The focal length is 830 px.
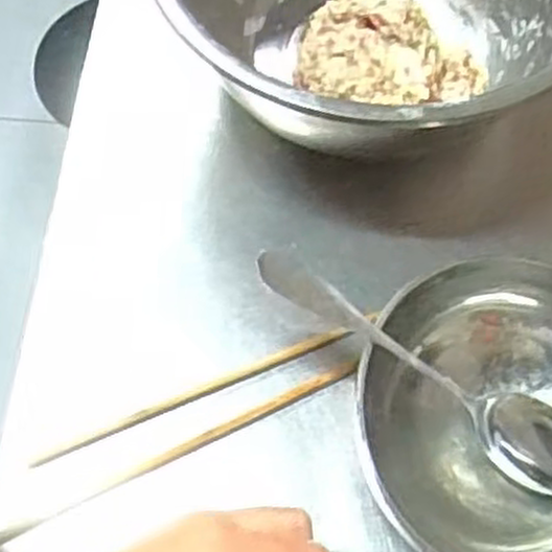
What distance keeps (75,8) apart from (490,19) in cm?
112.0

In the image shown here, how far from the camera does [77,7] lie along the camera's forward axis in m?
1.502

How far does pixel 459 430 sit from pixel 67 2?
1325 mm

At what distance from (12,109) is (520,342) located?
4.054 feet

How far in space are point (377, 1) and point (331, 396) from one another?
251 millimetres

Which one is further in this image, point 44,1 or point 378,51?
point 44,1

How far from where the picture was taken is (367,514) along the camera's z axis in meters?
0.436

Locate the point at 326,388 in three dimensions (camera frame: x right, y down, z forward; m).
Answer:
(0.028, 0.061, 0.466)

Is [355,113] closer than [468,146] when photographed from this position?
Yes

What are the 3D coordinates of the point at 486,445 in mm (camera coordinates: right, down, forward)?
(105, 84, 432)

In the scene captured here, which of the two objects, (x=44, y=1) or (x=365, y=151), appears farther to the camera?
(x=44, y=1)

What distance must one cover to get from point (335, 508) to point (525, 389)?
0.383ft

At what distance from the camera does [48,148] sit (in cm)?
144.6

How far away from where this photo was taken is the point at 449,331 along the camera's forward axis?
0.437 meters

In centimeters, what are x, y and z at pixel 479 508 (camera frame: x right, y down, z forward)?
(10.0, 11.4, 43.0)

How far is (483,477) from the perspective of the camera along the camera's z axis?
433mm

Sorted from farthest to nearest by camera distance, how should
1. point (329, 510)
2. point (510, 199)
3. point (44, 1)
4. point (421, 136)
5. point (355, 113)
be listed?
point (44, 1)
point (510, 199)
point (421, 136)
point (329, 510)
point (355, 113)

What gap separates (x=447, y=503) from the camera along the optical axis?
43.2cm

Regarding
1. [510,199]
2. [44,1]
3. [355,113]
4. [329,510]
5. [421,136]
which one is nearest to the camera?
[355,113]

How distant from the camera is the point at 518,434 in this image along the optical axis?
1.408 feet

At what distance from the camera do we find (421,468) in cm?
43.5

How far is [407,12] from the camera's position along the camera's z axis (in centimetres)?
52.4

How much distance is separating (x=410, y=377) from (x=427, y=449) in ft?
0.119
